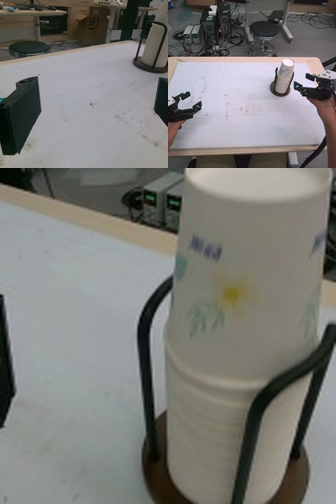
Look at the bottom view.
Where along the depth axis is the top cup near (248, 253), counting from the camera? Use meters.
approximately 0.164 meters
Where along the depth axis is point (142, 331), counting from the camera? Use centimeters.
approximately 22.9 centimeters
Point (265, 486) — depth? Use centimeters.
approximately 25.6 centimeters
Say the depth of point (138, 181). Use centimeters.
approximately 236.4 centimeters
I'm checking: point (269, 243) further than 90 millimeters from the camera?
yes
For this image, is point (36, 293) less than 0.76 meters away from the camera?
yes
